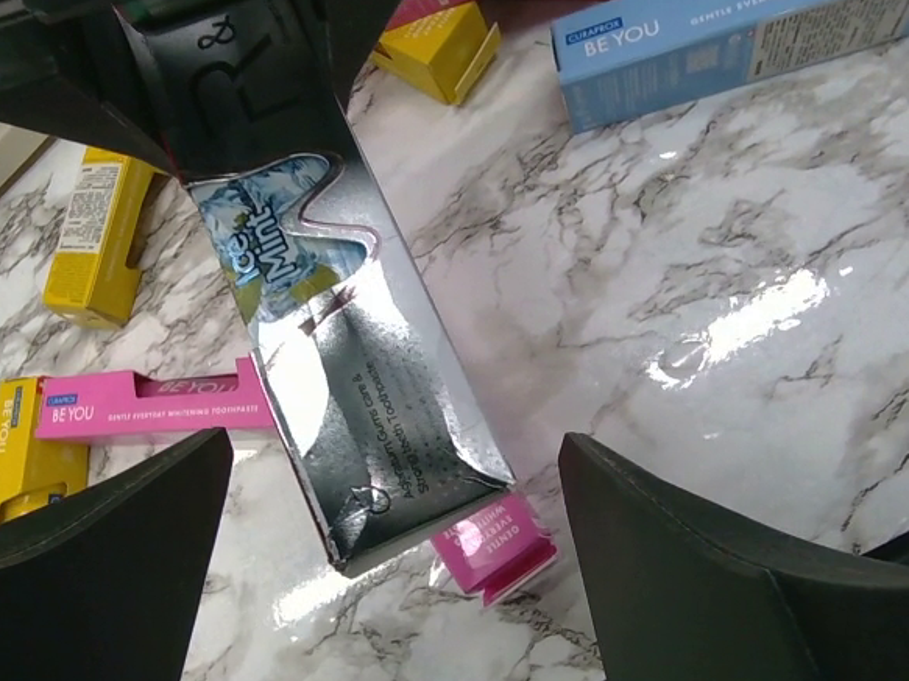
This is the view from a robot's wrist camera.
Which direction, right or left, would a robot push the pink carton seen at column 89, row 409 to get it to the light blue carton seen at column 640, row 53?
Right
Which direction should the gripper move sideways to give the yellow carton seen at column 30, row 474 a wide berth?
Right
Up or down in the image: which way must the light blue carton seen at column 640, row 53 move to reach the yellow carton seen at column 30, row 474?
Down
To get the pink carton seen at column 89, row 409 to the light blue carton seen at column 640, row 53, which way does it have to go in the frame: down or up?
Up
